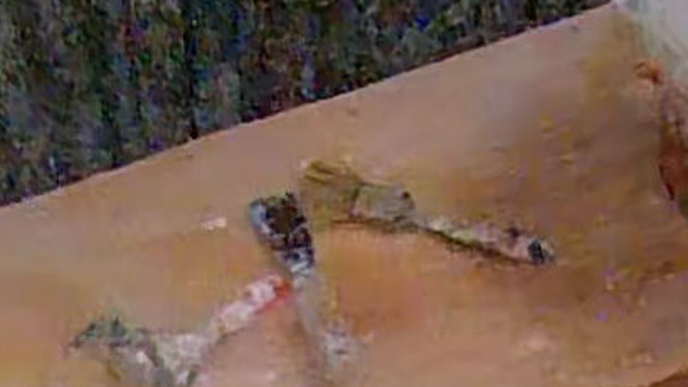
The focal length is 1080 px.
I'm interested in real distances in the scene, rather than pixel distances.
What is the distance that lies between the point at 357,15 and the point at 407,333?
0.773ft

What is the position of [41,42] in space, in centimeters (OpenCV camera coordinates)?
(-23.0, -11.5, 80.2)

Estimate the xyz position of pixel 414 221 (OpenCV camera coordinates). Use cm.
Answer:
(5.4, 2.2, 86.3)

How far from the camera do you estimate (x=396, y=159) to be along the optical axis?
94.7 centimetres

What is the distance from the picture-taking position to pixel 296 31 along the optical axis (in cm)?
84.7

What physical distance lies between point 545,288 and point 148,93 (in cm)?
35.0

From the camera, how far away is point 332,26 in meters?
0.840

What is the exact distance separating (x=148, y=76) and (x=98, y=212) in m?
0.119

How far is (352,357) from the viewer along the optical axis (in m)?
0.776

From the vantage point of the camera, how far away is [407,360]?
0.781 meters

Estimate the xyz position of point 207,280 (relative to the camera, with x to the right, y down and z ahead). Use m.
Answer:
(-0.104, 0.066, 0.819)

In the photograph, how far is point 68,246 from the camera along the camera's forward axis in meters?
0.803

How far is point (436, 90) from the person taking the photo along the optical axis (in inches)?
38.24

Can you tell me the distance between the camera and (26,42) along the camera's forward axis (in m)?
0.829

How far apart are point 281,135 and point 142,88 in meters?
0.123

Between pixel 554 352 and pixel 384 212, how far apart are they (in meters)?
0.169

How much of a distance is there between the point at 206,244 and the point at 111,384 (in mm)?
149

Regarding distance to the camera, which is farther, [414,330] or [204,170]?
[204,170]

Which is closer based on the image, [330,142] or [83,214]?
[83,214]

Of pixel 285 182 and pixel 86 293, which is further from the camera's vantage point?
pixel 285 182

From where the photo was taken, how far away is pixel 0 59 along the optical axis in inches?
32.33
